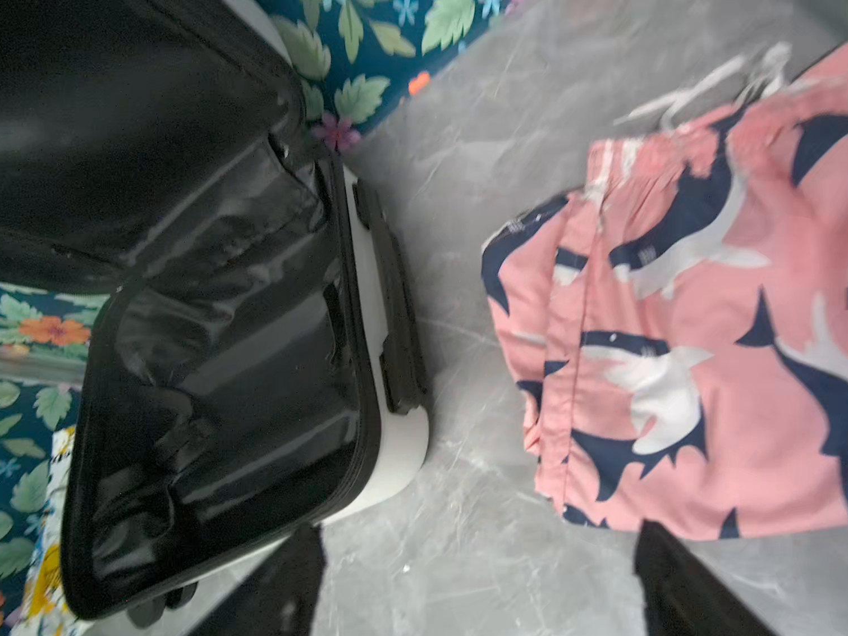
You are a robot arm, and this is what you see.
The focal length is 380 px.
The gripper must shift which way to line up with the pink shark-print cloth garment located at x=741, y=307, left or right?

right

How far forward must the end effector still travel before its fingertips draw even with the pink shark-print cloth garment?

5.7 inches

